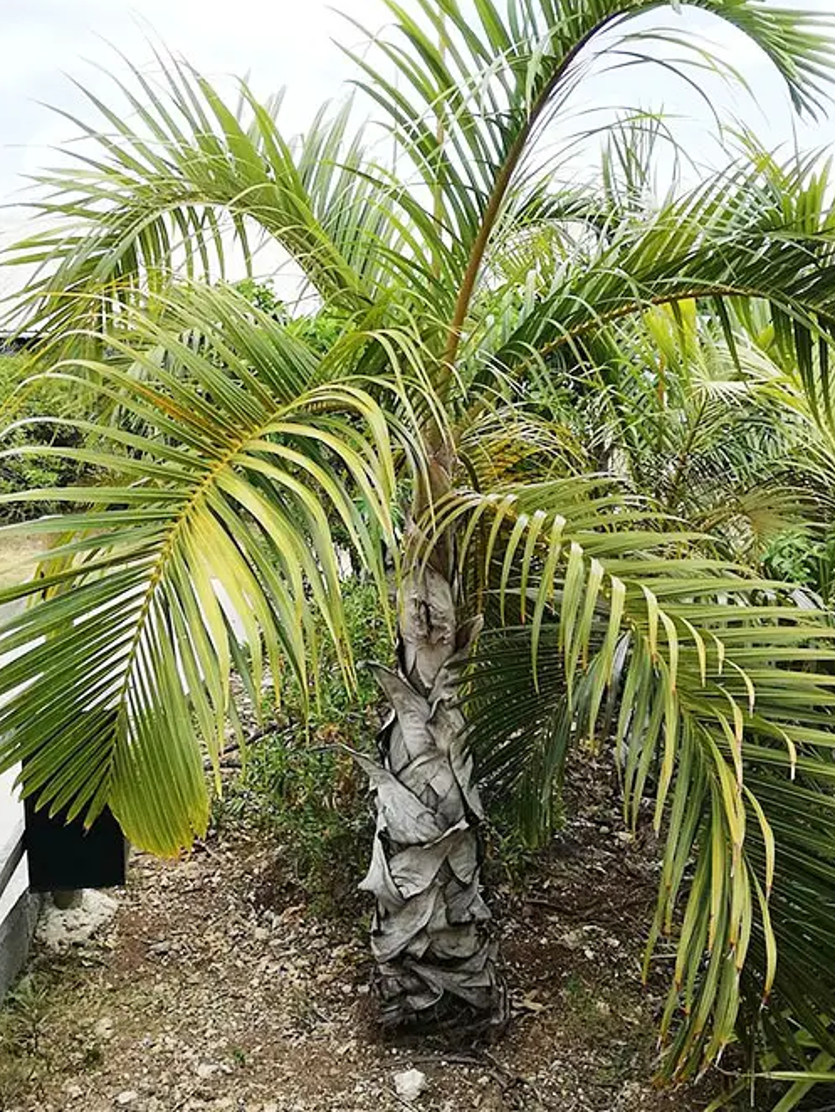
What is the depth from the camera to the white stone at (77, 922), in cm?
275.8
